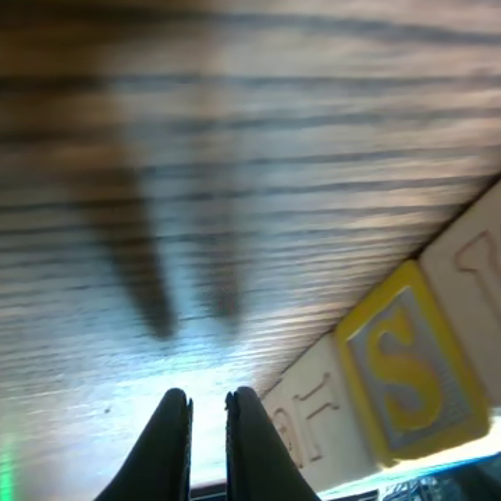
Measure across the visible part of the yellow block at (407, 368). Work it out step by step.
True size: about 2.9 cm
Endpoints: (376, 288), (439, 450)
Size in pixels = sqrt((439 - 376)^2 + (450 - 288)^2) = 174 px
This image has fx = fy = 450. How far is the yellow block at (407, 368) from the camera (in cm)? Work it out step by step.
Distance = focal length * true size / size in pixels = 450 * 2.9 / 174 = 7.5 cm
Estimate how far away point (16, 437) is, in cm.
13.3
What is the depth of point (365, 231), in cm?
6.9
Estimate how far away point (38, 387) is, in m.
0.10
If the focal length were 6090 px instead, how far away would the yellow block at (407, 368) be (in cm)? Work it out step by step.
Distance = focal length * true size / size in pixels = 6090 * 2.9 / 174 = 101.5 cm
